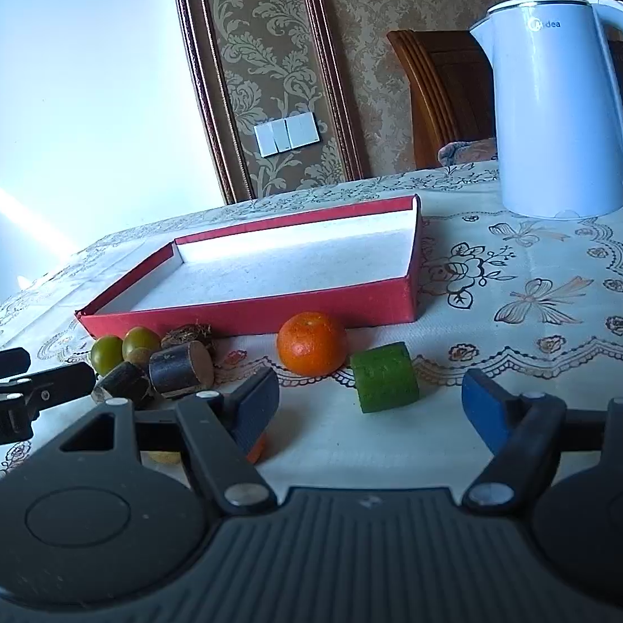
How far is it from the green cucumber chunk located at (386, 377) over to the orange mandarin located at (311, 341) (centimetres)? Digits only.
5.8
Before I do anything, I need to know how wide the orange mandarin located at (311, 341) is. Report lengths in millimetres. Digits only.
44
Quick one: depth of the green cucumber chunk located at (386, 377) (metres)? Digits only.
0.195
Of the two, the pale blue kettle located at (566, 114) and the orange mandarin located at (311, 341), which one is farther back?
pale blue kettle
